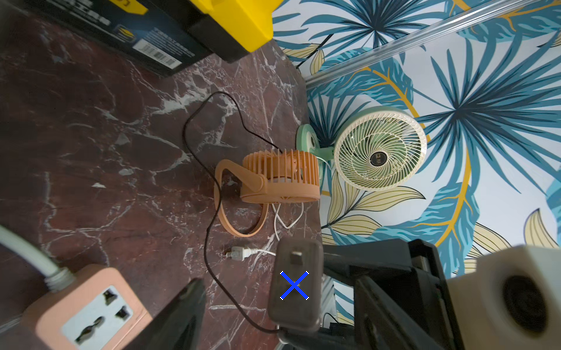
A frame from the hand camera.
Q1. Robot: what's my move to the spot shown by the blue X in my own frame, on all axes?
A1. Right by 0.8 cm, down by 0.5 cm and forward by 0.3 cm.

